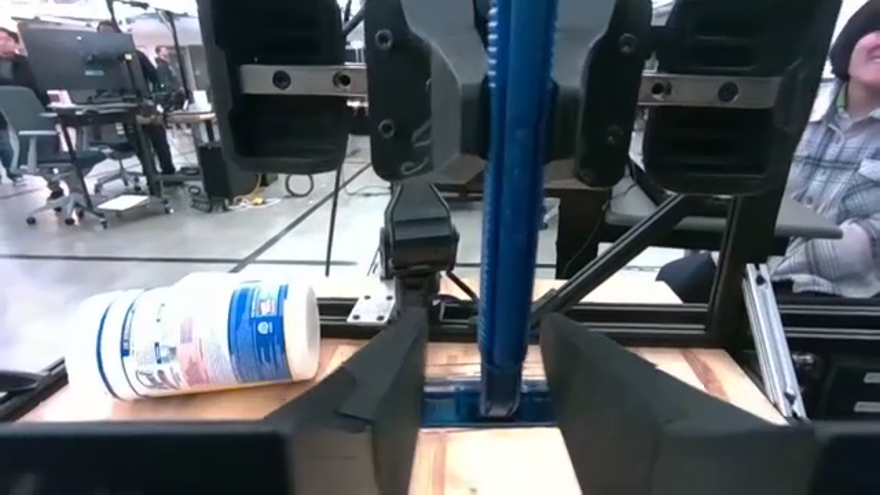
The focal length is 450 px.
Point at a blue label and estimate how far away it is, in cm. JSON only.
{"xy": [257, 351], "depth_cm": 41.5}
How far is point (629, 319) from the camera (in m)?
0.55
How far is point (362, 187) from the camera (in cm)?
444.6
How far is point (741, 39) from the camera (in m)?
0.13
